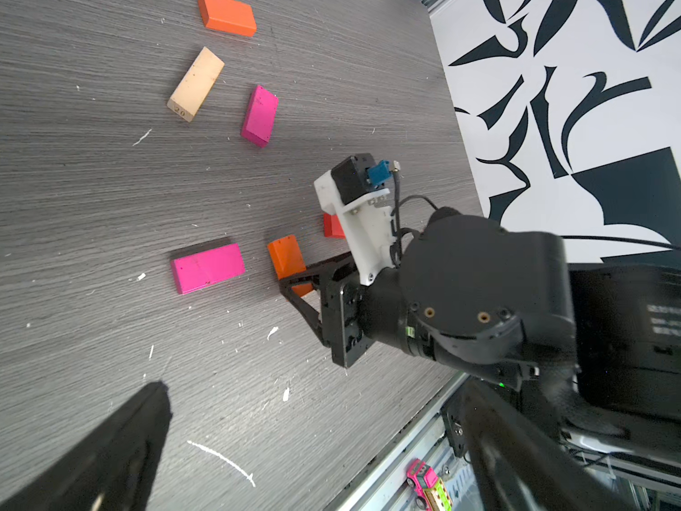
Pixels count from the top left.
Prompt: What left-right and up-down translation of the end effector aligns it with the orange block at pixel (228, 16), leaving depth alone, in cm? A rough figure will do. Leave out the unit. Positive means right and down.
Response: [-9, -13]

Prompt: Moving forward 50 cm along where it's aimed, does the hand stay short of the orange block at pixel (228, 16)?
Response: no

